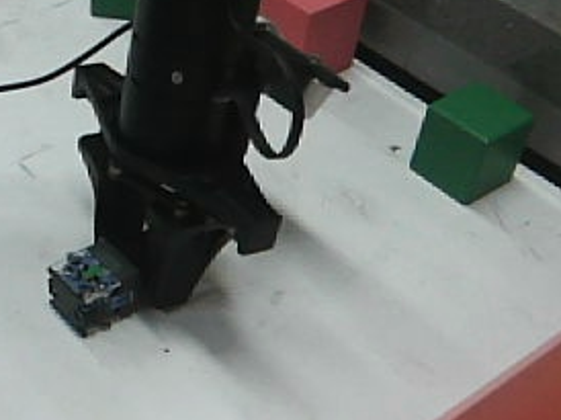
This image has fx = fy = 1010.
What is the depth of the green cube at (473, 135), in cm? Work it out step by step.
Real size ≈ 6.8 cm
Edges: (445, 192), (495, 91)
Apparent size = √((495 - 445)² + (192 - 91)²) = 113 px
Depth = focal length · real size / apparent size = 1010 · 6.8 / 113 = 60.8 cm
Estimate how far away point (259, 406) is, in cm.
51.4
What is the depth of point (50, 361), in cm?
52.3
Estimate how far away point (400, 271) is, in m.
0.593
